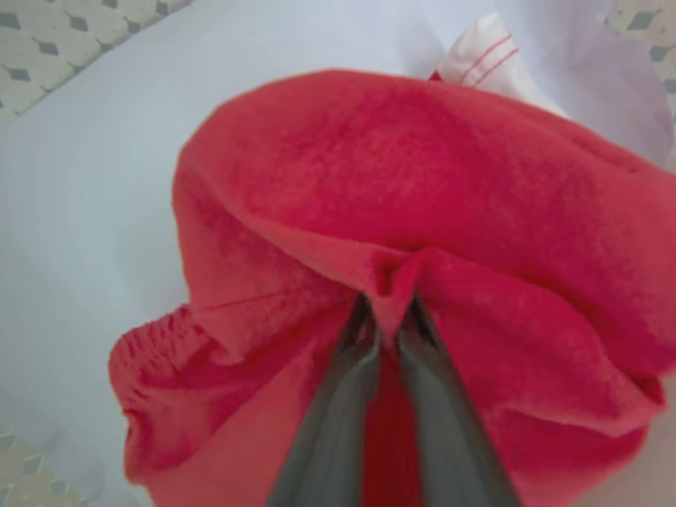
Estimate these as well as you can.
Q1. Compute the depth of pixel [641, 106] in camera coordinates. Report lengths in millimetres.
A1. 214 mm.

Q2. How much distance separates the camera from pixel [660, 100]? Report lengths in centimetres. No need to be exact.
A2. 21 cm.

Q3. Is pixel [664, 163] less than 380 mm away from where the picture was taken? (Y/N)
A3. Y.

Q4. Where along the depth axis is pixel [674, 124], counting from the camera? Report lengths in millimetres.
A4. 209 mm.

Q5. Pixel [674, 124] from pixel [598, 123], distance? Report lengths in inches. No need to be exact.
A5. 2 in.

